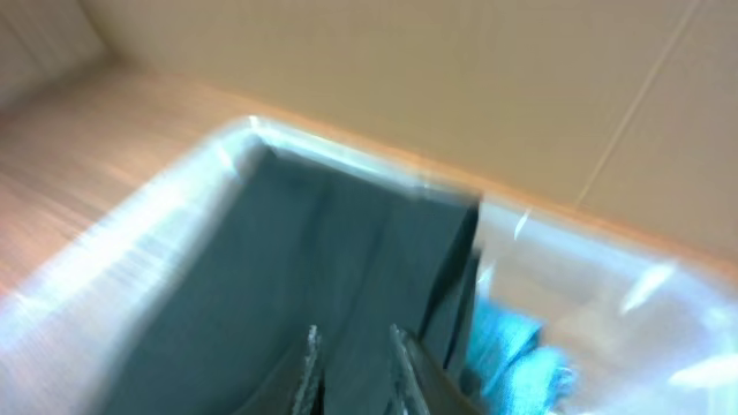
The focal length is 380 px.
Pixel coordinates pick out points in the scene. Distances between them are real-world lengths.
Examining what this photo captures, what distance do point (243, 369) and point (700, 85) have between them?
31.6 cm

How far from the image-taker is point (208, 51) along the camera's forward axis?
1.732 feet

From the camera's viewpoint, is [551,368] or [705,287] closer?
[551,368]

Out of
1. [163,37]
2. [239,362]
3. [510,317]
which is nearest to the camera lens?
[239,362]

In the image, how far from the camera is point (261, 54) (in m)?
0.47

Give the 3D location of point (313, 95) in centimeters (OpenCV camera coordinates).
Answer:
(-6.5, -13.7, 46.2)

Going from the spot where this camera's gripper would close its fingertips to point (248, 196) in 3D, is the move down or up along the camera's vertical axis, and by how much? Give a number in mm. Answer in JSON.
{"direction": "up", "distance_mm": 40}

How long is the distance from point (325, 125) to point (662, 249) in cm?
37.8

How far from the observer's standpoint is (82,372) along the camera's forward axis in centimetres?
29.3

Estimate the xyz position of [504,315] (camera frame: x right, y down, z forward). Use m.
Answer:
(0.072, 0.057, 0.193)

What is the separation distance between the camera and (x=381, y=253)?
0.579 ft

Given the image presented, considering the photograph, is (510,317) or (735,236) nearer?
(510,317)

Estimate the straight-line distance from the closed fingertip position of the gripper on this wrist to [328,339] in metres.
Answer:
0.07

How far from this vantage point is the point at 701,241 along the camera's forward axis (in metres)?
0.31

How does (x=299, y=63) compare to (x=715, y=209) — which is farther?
(x=299, y=63)

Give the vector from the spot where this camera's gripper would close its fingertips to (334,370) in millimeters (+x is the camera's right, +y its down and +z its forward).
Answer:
(-12, 33, 59)

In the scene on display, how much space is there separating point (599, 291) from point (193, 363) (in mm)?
298

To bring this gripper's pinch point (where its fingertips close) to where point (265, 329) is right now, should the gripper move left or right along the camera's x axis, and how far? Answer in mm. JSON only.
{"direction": "left", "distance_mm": 45}

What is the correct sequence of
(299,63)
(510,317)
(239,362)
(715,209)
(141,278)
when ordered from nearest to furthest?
(239,362), (510,317), (715,209), (141,278), (299,63)

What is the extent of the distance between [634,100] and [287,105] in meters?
0.39

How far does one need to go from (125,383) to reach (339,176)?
0.483ft

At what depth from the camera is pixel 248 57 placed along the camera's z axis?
0.48 meters

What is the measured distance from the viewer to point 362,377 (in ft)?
0.49

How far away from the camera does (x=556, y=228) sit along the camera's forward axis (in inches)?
13.54

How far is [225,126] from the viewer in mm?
505

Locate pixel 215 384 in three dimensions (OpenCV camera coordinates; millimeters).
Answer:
(-66, 78, 162)

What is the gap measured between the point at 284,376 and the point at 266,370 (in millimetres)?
104
